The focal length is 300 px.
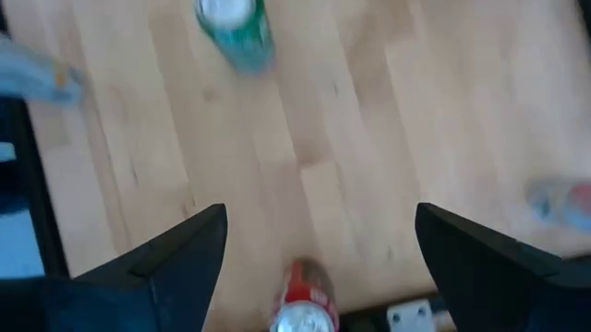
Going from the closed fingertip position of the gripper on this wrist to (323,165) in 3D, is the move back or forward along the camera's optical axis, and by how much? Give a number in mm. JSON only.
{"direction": "forward", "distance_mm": 271}

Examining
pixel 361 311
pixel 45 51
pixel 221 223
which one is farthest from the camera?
pixel 45 51

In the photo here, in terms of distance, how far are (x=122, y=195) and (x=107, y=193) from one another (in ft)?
0.067

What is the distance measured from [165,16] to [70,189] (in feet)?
0.861

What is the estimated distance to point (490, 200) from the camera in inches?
14.57

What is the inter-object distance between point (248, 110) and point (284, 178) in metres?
0.099

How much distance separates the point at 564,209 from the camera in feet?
1.108

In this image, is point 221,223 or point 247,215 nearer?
point 221,223

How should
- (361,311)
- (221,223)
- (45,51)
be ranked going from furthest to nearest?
(45,51) → (361,311) → (221,223)

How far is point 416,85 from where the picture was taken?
0.375 metres

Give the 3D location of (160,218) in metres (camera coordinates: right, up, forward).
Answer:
(-0.176, -0.068, 0.389)

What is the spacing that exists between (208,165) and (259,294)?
0.178 metres

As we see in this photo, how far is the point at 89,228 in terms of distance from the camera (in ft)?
1.293

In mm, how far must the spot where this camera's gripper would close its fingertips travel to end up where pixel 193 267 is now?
50

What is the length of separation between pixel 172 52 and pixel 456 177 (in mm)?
398

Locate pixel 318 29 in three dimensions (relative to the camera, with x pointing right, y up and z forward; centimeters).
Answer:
(2.9, 17.4, 38.1)

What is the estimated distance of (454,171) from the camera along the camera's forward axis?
14.67 inches

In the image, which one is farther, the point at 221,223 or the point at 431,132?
the point at 431,132

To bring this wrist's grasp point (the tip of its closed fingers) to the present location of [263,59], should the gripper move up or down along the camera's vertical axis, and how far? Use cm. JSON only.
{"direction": "up", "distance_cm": 14.4}

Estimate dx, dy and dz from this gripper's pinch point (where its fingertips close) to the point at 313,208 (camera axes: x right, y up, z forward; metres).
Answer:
(0.013, -0.035, 0.271)

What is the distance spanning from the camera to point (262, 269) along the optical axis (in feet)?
1.254

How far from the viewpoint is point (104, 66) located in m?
0.393

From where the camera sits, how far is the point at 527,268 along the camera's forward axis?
0.063 meters

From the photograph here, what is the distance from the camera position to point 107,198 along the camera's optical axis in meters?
0.393

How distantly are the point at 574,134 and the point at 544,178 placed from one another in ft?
0.215

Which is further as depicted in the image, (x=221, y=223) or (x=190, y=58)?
(x=190, y=58)

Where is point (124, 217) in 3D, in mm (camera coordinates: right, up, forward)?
(-225, -67, 392)
